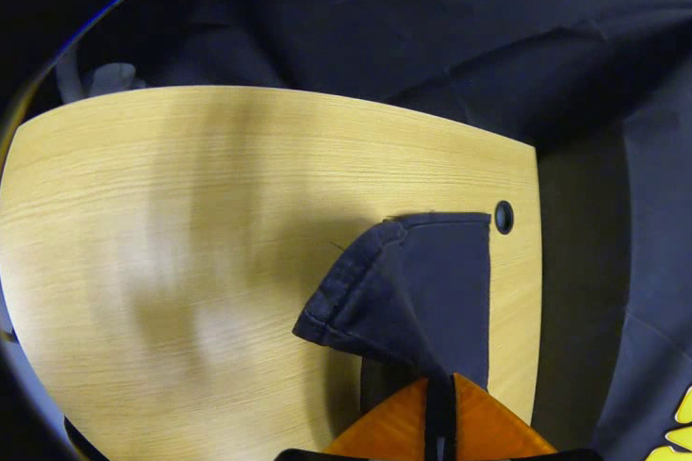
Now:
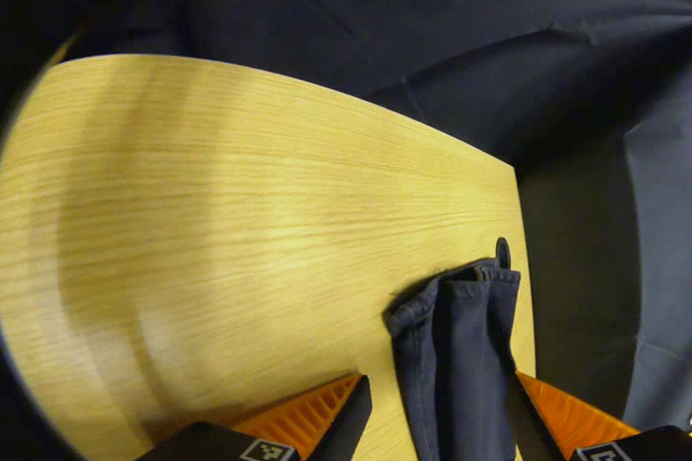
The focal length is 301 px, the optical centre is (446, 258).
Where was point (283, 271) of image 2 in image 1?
[309, 167]
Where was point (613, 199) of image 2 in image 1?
[613, 176]
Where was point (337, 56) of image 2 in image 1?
[390, 50]
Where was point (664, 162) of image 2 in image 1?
[663, 145]
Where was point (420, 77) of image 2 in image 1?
[459, 70]
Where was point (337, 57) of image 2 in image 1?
[390, 50]
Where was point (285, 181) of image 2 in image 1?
[320, 123]
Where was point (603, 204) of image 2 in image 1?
[605, 180]
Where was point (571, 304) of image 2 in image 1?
[570, 272]
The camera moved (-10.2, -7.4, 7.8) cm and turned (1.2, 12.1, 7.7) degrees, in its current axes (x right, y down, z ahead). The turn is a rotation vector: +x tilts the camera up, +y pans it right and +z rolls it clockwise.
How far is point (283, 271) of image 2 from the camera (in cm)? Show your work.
Match in image 1: (309, 167)
Lens distortion: too large to triangulate
Estimated depth ≈ 12.8 cm
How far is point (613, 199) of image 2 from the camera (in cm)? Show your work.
Match in image 1: (613, 176)
Lens distortion: too large to triangulate
Estimated depth ≈ 42.4 cm
